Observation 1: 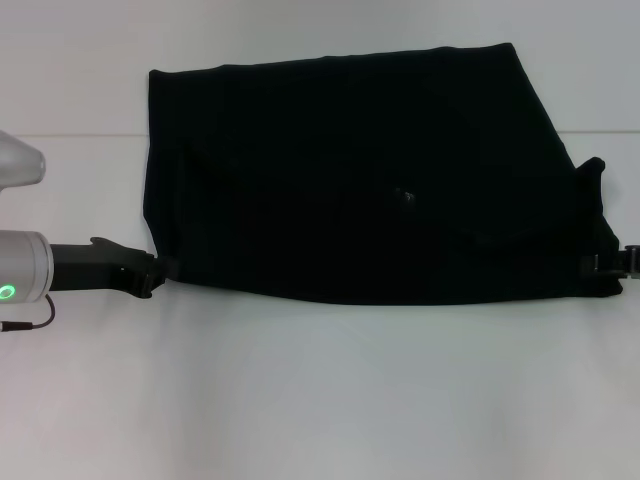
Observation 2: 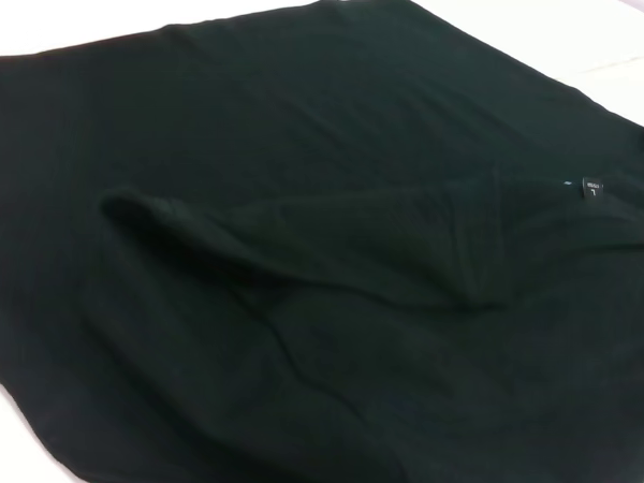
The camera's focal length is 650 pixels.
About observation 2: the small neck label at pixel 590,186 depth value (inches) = 17.4
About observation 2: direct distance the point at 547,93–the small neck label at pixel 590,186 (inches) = 5.7
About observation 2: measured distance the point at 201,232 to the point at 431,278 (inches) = 4.7
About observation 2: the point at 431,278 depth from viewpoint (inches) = 13.4
